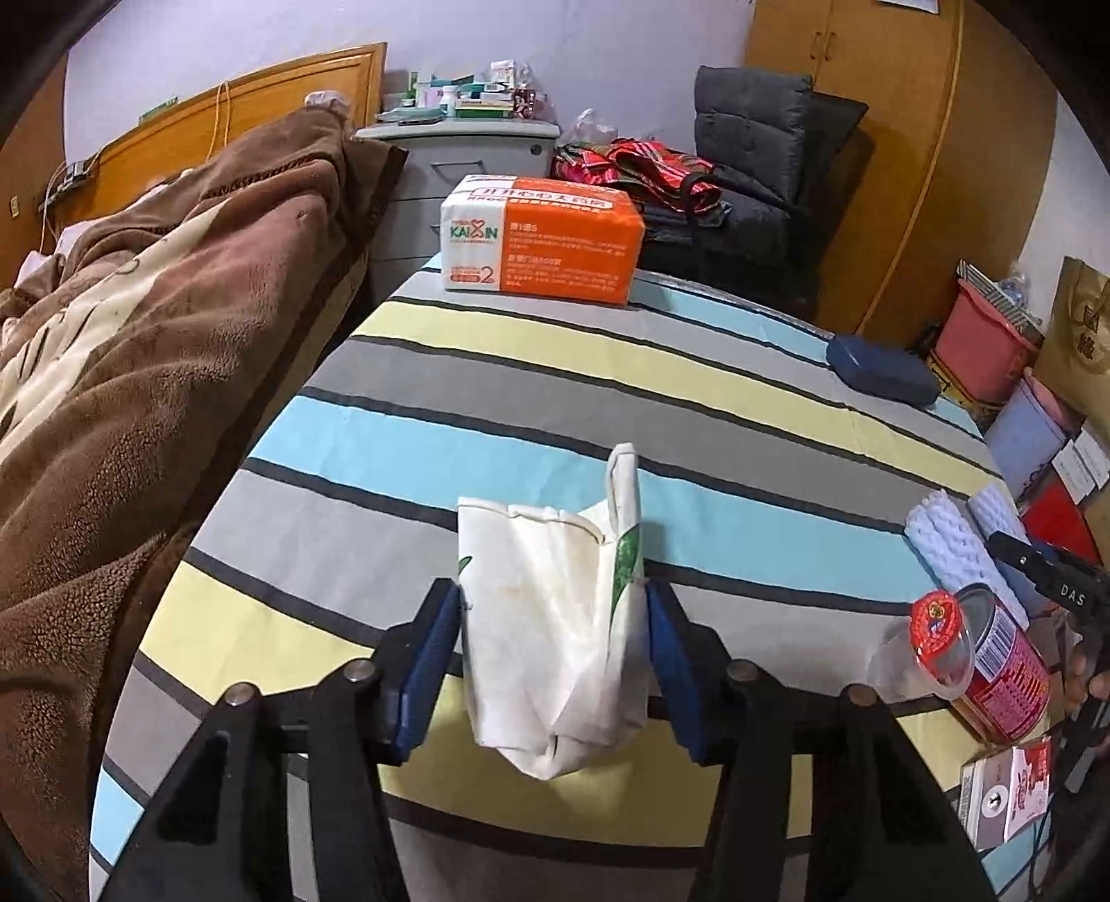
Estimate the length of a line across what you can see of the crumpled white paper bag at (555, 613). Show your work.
Physical size ≈ 4.7 cm
Edges: (462, 622), (647, 606)
Size in the image = sqrt((647 - 462)^2 + (622 - 606)^2) = 186 px
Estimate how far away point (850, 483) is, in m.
0.196
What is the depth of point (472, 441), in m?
0.180
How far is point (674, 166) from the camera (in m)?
0.683
